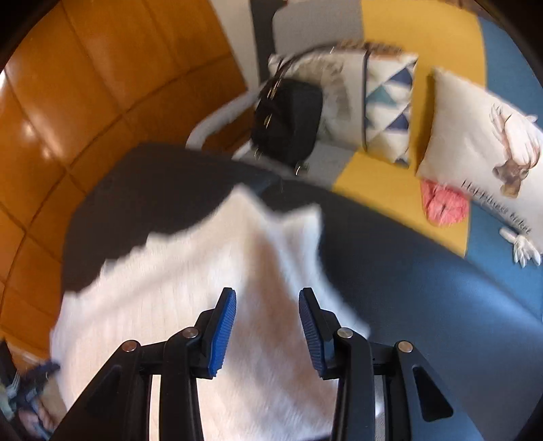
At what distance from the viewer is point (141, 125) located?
0.777 m

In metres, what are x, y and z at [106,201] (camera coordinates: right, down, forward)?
(-0.560, -0.128, 0.564)

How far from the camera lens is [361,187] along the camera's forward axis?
1.549 ft

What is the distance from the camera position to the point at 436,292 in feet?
0.474

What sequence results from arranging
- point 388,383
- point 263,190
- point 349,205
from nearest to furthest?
1. point 388,383
2. point 349,205
3. point 263,190

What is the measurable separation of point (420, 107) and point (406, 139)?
4.28 inches

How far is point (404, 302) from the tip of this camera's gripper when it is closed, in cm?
12.9

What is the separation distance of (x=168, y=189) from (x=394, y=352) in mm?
454

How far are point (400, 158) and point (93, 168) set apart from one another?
3.921ft

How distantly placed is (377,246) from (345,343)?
0.156 meters

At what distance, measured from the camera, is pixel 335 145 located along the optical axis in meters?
0.575

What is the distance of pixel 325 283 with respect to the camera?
193 millimetres

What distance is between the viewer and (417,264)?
0.548 feet

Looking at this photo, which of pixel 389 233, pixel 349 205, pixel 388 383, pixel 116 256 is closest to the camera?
pixel 388 383

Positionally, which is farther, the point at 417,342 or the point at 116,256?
the point at 116,256

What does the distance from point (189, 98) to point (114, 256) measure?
0.966 m

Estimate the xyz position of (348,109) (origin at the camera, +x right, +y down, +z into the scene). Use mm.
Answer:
(212, -336, 440)

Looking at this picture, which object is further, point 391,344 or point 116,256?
point 116,256

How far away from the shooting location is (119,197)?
20.36 inches

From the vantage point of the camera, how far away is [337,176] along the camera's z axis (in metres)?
0.516

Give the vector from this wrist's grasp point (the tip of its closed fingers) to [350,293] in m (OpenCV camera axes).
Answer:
(0.076, 0.015, 0.050)

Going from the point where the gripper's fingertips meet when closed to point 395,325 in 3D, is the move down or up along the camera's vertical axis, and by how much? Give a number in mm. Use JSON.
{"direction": "down", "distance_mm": 41}

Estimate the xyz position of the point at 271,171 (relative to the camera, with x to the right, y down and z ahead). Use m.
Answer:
(0.007, -0.104, 0.316)

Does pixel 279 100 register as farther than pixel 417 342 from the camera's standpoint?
Yes

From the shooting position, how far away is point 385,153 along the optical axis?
463 mm

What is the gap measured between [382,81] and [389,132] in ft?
0.439

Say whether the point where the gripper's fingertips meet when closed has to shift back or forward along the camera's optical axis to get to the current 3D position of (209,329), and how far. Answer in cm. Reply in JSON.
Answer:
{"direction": "back", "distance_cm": 5.2}
